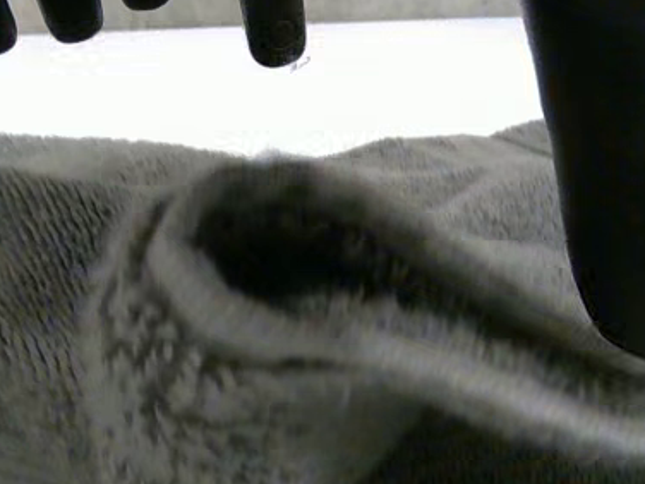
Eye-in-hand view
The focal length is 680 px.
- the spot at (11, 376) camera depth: 6 inches
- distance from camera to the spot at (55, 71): 20 inches
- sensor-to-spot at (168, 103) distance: 19 inches
